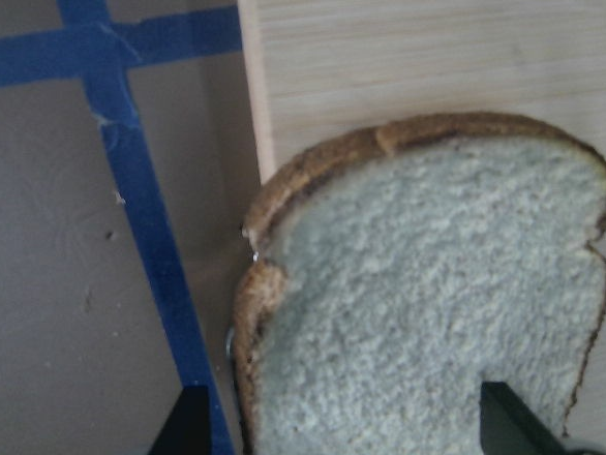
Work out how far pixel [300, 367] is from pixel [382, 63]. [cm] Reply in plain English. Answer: Somewhere around 7.6 centimetres.
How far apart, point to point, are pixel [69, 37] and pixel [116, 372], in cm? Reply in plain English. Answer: Best guess: 9.5 centimetres.
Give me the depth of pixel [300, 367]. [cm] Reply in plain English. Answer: Its depth is about 12.3 centimetres.
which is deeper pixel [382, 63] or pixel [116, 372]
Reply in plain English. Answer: Pixel [116, 372] is farther.
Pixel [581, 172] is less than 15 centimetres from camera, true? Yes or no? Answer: Yes
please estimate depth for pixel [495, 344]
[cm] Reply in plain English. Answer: That's 13.3 centimetres.
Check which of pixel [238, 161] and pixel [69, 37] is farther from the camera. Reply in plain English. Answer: Pixel [238, 161], by depth.
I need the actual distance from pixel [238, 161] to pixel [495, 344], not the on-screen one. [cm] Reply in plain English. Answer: About 8.6 centimetres apart.
